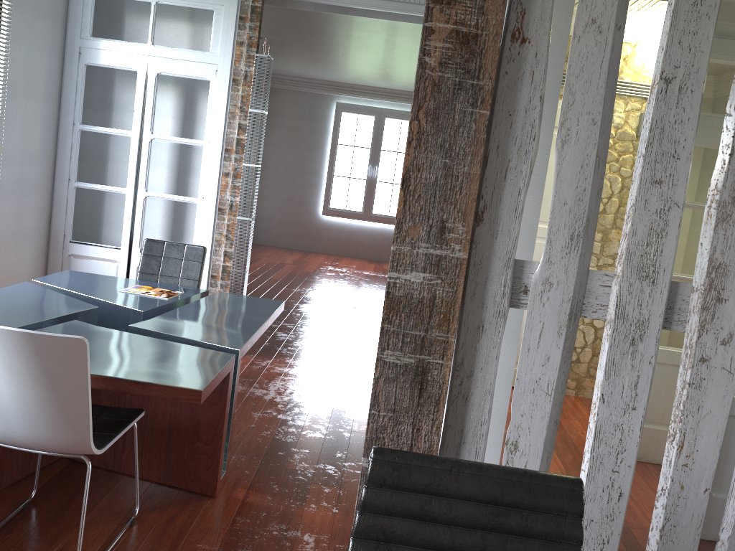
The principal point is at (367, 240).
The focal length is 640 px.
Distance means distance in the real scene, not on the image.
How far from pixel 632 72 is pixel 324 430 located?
3474 mm

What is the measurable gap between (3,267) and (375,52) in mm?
4932

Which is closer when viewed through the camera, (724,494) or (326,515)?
(326,515)

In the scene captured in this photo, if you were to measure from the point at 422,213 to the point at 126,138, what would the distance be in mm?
4246

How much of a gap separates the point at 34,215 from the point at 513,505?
440 cm

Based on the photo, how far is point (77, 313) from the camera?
3212 millimetres

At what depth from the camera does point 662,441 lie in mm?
3936

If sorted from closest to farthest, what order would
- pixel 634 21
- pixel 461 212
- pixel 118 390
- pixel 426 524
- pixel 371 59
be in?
pixel 426 524 → pixel 461 212 → pixel 118 390 → pixel 634 21 → pixel 371 59

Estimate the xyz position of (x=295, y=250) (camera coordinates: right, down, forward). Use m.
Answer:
(-1.28, 0.19, 11.24)

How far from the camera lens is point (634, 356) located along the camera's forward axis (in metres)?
1.52

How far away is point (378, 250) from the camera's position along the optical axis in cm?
1133

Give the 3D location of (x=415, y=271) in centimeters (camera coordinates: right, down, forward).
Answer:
(11, 7, 148)

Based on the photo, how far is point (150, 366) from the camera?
257 centimetres

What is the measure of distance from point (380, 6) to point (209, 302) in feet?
8.51

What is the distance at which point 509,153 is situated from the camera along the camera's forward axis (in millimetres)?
1481

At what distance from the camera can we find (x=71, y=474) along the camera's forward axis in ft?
9.58

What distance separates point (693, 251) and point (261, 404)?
4.86 meters

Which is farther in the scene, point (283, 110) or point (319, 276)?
point (283, 110)

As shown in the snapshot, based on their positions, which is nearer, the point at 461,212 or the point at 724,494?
the point at 461,212

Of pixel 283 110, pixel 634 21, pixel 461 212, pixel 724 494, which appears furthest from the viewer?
pixel 283 110

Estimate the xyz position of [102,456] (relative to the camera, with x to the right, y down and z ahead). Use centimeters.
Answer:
(-125, 102, 300)

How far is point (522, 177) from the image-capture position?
4.87 feet

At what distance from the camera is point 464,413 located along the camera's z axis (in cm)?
155
